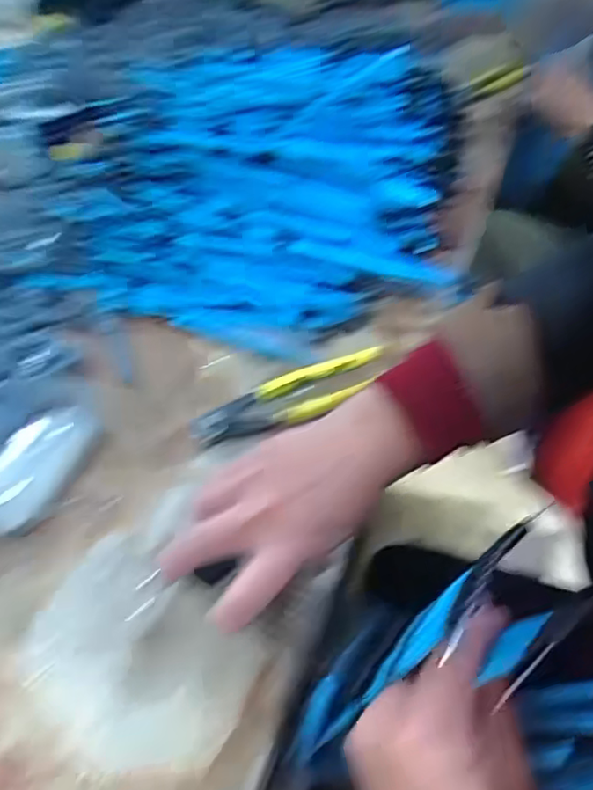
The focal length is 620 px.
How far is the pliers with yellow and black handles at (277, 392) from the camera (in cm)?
47.9
